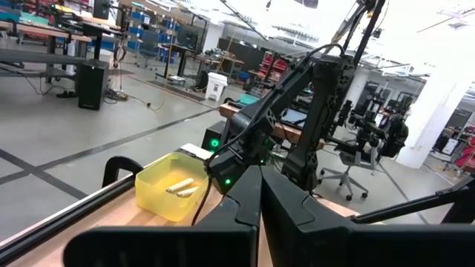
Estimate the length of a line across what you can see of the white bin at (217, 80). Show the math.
Real span ≈ 58.1 cm
Edges: (215, 100), (218, 74)
Apparent span = √((218 − 215)² + (100 − 74)²) = 26 px
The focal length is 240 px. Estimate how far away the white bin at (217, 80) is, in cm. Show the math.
Depth = focal length × real span / apparent span = 240 × 58.1 / 26 = 536.3 cm
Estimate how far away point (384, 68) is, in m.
4.720
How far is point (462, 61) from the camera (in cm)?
407.3
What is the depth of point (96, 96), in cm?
320.1
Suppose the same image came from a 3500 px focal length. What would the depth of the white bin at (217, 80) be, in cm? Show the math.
Depth = focal length × real span / apparent span = 3500 × 58.1 / 26 = 7821.2 cm
